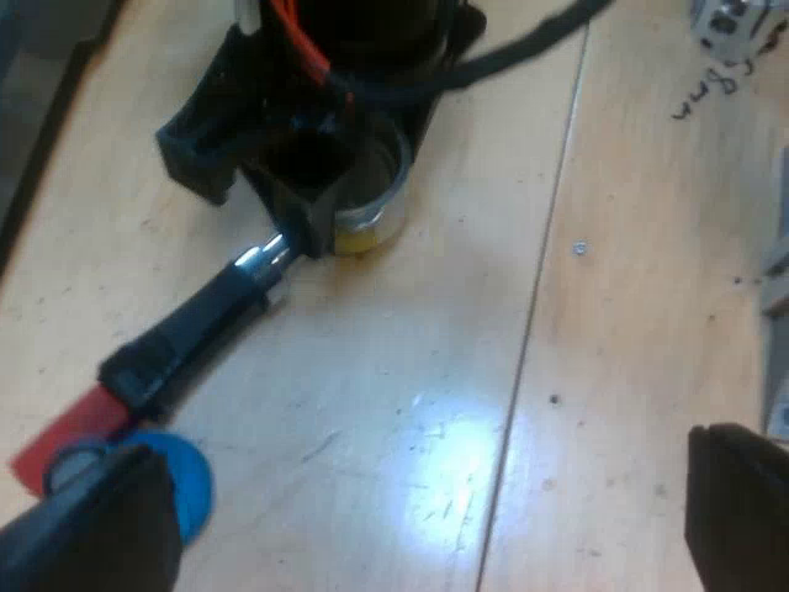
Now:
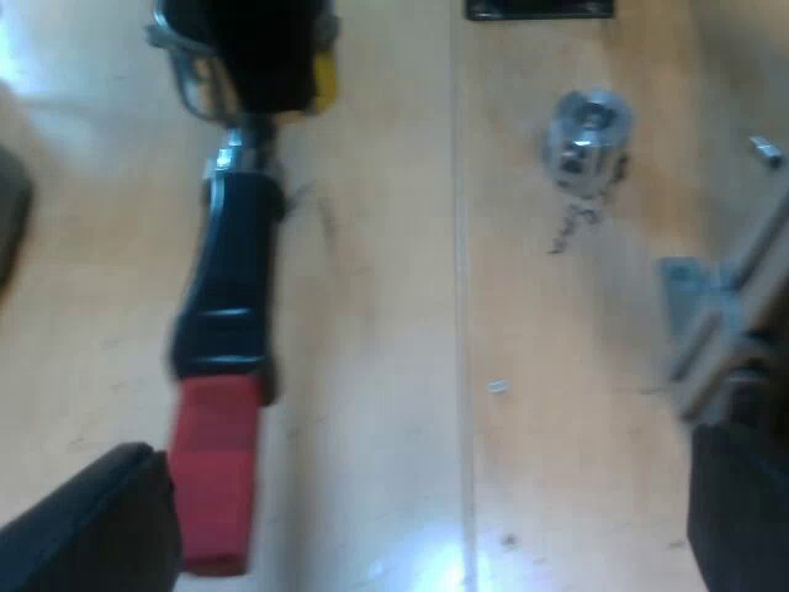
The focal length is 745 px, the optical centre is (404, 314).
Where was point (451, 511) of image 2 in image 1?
[504, 355]
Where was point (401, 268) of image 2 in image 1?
[509, 101]
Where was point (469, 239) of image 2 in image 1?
[588, 85]
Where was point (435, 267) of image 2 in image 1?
[546, 107]
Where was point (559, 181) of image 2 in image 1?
[704, 40]
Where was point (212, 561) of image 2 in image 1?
moved
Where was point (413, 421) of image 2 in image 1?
[486, 261]
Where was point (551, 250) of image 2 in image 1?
[676, 115]
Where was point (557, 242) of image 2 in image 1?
[686, 107]
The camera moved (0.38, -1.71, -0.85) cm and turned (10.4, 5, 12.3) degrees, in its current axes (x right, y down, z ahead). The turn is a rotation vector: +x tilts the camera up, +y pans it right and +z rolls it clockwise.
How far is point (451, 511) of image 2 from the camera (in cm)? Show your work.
Match in image 1: (504, 355)
Lens distortion: small
Corrected for the turn = (504, 355) rotated by (-10.4, -5, -12.3) degrees = (462, 476)
Disparity in y = 476 − 511 = -35 px
Pixels from centre = 476 − 314 = 162 px
Depth = (focal length × move down − pixels from centre × move ahead) / disparity = (745 × (-1.71) − 162 × (-0.85)) / (-35) = (-1273.95 − (-137.7)) / (-35) = -1136.25 / (-35) = 32.5 cm
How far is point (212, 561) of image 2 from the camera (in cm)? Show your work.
Match in image 1: it moved, so can't triangulate
Depth by eye ≈ 16.9 cm
